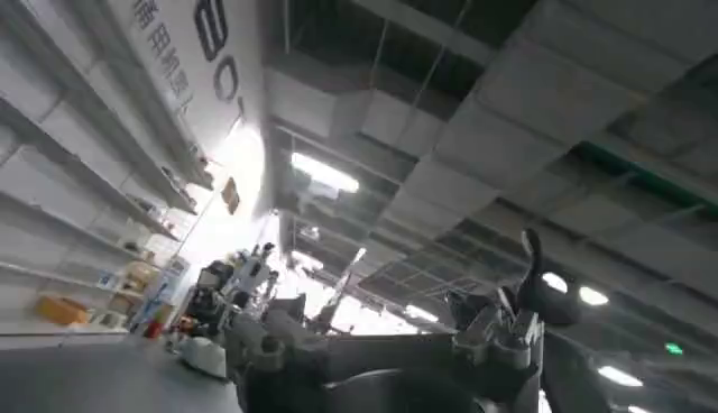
### distance from camera to the spot at (516, 230)? No need to be exact. Spell it out.
four hundred eleven centimetres

